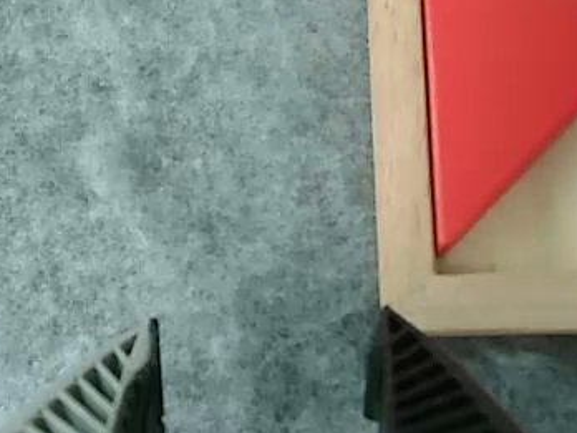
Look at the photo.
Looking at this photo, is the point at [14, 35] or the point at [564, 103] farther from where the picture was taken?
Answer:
point at [14, 35]
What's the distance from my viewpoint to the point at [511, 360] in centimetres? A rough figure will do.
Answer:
14
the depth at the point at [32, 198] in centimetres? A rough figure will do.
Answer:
16
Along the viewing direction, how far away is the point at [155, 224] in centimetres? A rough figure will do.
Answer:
15
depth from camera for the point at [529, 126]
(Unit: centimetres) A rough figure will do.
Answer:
14
